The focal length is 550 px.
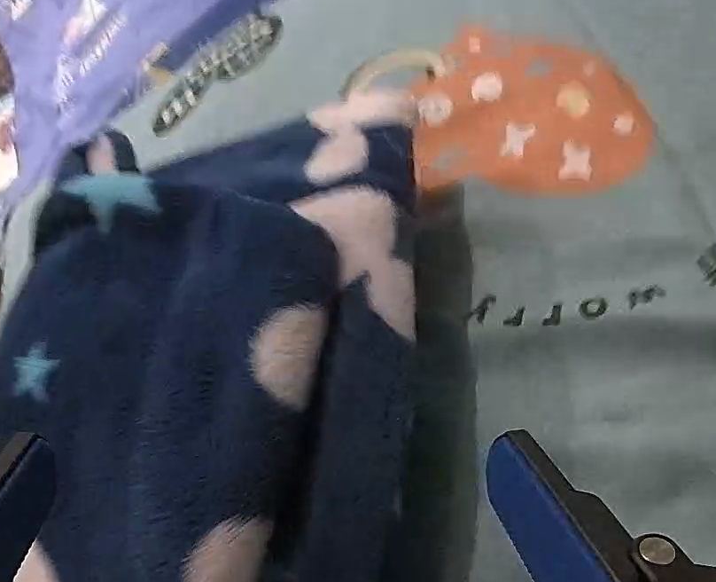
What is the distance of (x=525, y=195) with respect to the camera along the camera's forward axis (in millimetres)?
201

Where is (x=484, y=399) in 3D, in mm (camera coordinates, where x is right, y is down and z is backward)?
(41, 35, -172)

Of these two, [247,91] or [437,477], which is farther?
[247,91]

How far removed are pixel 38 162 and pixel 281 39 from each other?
0.746m

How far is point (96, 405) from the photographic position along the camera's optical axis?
0.491 feet

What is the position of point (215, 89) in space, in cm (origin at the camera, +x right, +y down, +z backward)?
(-11.0, -16.1, -40.3)

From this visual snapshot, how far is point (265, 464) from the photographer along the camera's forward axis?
128mm

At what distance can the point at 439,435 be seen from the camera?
0.174 m

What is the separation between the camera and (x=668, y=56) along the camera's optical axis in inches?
8.14

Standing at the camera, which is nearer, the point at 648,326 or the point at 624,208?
the point at 648,326

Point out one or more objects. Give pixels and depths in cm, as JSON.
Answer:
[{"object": "navy fleece garment", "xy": [199, 423], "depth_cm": 13.3}, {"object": "teal blanket", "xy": [713, 414], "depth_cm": 13.4}]

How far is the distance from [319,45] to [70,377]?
28.1cm

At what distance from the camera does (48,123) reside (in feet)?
3.020

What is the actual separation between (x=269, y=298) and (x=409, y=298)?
0.137 ft

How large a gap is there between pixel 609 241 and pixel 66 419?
0.189 metres

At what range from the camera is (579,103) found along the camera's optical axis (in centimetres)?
21.2

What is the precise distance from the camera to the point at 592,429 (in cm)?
15.0

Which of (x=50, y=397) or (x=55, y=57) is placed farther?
(x=55, y=57)
